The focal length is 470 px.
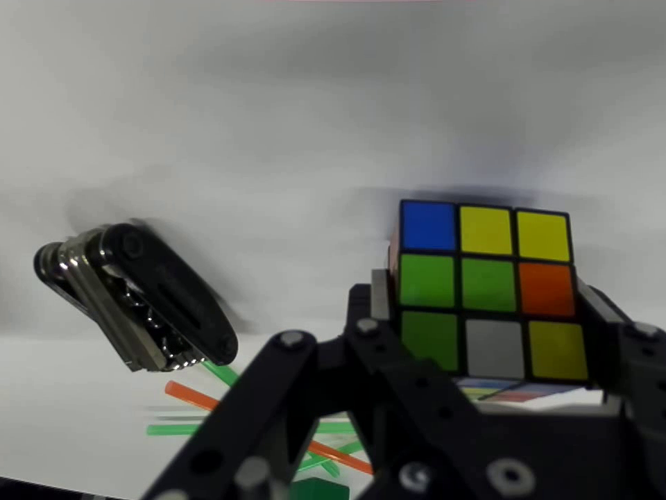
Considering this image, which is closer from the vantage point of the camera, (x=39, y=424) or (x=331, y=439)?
(x=331, y=439)

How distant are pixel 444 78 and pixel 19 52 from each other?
0.124 metres

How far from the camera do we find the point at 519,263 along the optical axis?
14.8cm

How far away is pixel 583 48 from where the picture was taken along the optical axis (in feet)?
0.404

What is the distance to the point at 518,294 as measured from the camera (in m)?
0.143

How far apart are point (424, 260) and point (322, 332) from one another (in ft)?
0.393

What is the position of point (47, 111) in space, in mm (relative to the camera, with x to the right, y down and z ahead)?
(-93, -45, 163)

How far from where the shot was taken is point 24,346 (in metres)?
0.308

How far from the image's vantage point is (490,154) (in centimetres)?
15.4

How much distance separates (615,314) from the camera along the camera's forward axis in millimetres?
132

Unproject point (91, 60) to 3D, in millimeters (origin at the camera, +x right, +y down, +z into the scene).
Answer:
(-71, -56, 146)

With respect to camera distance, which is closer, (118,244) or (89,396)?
(118,244)

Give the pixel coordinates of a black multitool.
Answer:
(164,280)

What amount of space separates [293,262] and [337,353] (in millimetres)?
90

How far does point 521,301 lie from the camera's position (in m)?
0.142

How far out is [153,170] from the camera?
0.178 meters

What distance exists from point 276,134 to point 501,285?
0.087m

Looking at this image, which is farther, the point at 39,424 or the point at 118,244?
the point at 39,424
